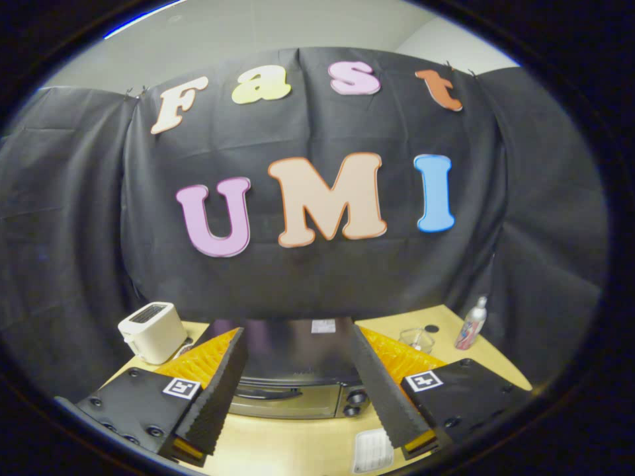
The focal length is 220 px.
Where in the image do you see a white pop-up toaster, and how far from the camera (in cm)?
[153,330], 43.1 cm

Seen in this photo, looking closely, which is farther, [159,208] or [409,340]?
[159,208]

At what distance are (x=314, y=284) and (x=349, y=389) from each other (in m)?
0.507

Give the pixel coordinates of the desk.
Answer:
(293, 443)

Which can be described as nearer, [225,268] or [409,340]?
[409,340]

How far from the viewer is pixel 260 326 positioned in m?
0.431

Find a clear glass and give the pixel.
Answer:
[417, 340]

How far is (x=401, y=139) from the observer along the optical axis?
25.95 inches

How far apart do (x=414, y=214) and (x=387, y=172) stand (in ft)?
0.621

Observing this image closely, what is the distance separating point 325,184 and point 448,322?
28.66 inches

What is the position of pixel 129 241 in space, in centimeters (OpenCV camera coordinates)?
(-82.8, 0.7, 69.8)

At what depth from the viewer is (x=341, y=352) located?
32.8cm

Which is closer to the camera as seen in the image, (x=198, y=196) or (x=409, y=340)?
(x=409, y=340)

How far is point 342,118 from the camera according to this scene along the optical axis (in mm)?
643

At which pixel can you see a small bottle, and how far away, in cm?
(471,325), 44.7 cm

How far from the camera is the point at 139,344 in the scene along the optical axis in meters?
0.377

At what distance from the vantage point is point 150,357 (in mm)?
389

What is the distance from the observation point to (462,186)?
27.19 inches

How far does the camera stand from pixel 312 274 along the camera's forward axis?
0.735 m

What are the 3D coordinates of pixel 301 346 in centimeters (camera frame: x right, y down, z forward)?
(-2.6, 22.9, 35.2)

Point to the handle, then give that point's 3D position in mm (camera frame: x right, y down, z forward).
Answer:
(266, 394), at (-68, 259, 228)

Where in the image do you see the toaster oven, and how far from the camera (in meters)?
[296, 380], 0.258 meters

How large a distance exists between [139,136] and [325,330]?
112.7 cm
